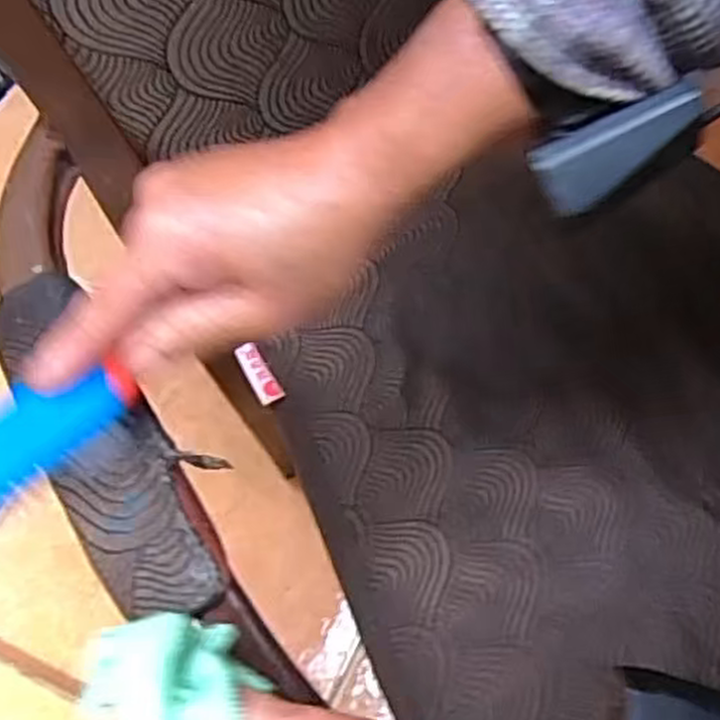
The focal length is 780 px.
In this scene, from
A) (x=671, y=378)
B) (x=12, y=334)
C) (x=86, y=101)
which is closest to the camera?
(x=12, y=334)

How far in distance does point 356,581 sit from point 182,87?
312 mm

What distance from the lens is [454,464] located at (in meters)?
0.509

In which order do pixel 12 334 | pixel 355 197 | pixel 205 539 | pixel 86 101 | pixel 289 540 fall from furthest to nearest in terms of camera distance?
1. pixel 289 540
2. pixel 86 101
3. pixel 12 334
4. pixel 205 539
5. pixel 355 197

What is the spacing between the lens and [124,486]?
340 millimetres

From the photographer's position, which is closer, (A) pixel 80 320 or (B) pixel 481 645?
(A) pixel 80 320

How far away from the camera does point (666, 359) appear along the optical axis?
511 mm

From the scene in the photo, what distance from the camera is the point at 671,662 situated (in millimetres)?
432

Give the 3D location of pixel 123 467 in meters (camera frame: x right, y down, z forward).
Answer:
(-0.095, 0.043, 0.343)

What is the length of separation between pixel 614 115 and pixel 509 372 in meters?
0.274

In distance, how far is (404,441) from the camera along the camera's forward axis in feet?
1.710

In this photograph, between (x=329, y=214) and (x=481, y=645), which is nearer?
(x=329, y=214)

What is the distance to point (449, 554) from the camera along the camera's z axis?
48.6 centimetres

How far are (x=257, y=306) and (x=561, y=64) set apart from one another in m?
0.142

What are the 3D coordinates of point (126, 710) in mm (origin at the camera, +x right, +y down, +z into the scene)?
(-73, 113, 275)

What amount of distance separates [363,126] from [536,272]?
0.966 feet

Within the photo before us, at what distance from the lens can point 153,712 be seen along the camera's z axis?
269mm

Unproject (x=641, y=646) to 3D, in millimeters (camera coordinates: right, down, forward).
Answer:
(164, 164, 439)

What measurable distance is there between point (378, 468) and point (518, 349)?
127mm

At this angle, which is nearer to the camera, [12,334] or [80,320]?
[80,320]

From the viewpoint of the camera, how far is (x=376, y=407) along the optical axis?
532 mm

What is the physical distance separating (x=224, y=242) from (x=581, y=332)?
0.319 m

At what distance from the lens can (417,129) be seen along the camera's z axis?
0.283m
